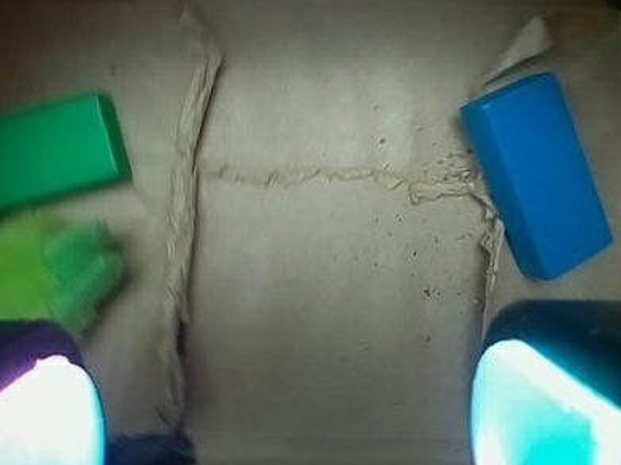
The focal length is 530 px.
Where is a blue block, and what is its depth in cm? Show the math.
Position in the image: (534, 176)
Endpoints: (505, 86), (574, 269)
Size in pixels = √((574 - 505)² + (269 - 86)²) = 196 px
True size ≈ 6.2 cm
Depth = focal length × true size / size in pixels = 530 × 6.2 / 196 = 16.8 cm
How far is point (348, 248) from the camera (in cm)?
18.5
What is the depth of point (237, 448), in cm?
17.8
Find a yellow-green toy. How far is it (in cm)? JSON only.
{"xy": [40, 272], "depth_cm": 15.9}
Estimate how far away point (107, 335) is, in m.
0.178
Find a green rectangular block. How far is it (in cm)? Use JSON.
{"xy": [27, 157], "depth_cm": 17.6}
